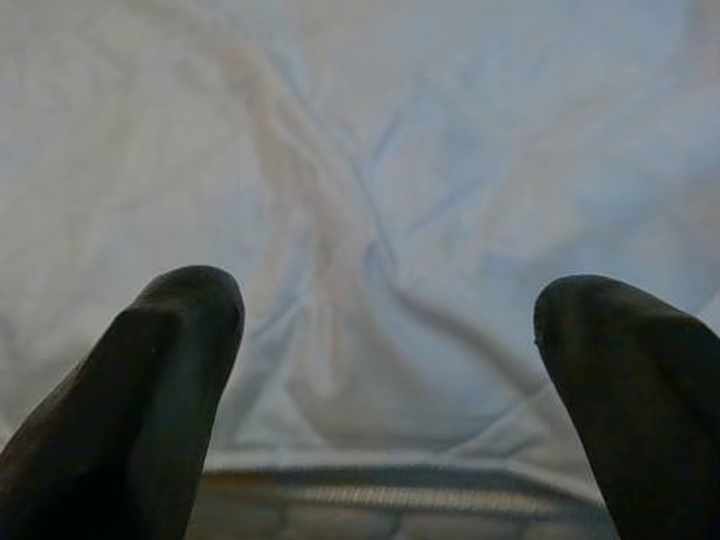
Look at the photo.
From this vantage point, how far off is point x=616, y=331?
8.2 centimeters.
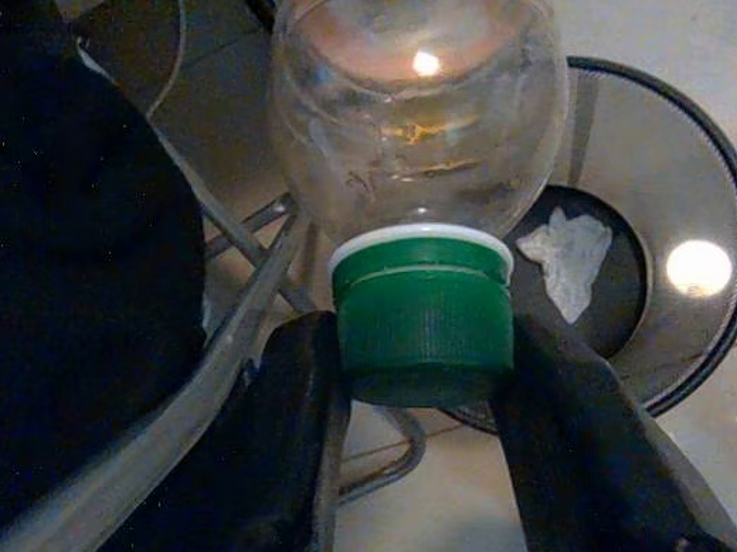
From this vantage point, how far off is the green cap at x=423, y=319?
8.0 centimeters.
